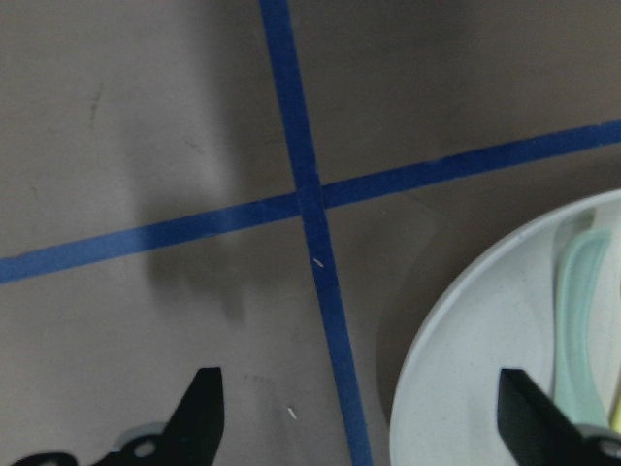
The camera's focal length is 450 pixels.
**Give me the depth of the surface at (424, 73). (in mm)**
Roughly 179 millimeters.

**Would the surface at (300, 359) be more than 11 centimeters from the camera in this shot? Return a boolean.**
True

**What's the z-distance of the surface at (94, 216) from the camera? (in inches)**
It's 7.0 inches away.

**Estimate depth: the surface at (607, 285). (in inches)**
The surface at (607, 285) sits about 8.0 inches away.

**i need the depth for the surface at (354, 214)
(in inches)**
It's 7.5 inches away.

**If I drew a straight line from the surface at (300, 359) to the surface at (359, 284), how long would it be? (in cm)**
Close to 4.4 centimeters.

